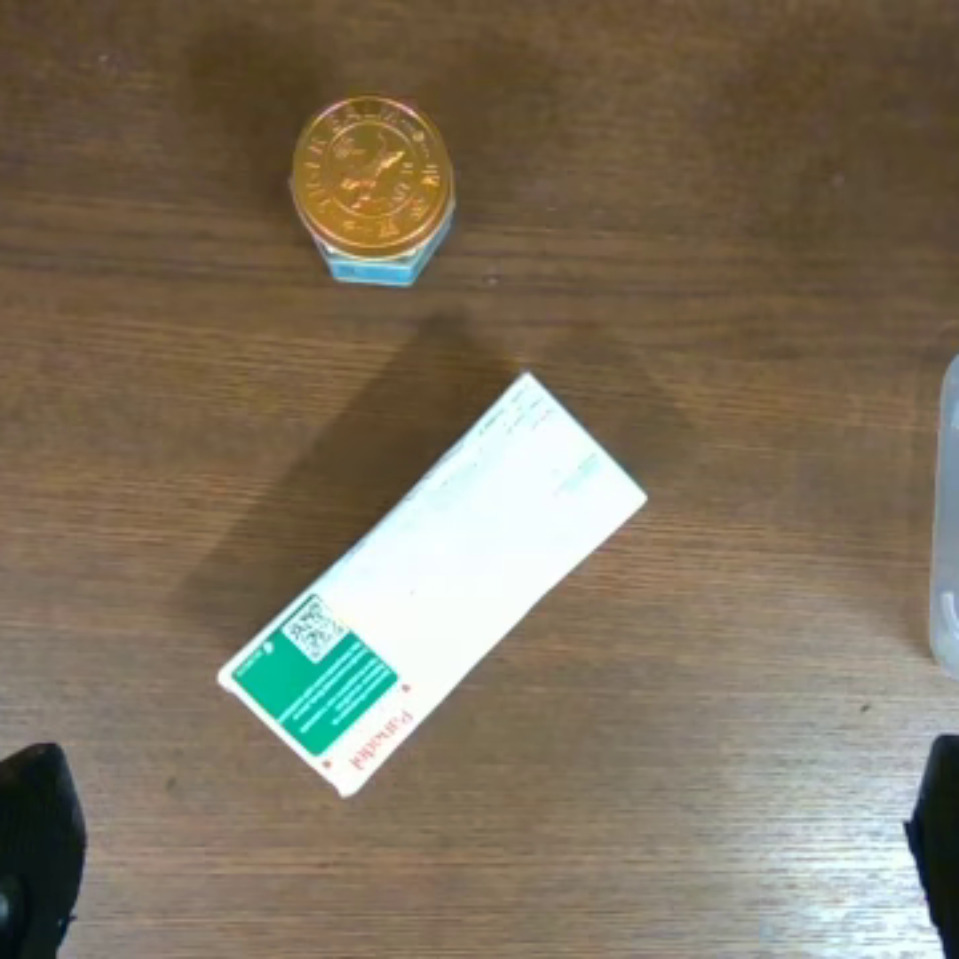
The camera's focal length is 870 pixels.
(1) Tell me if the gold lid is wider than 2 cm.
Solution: Yes.
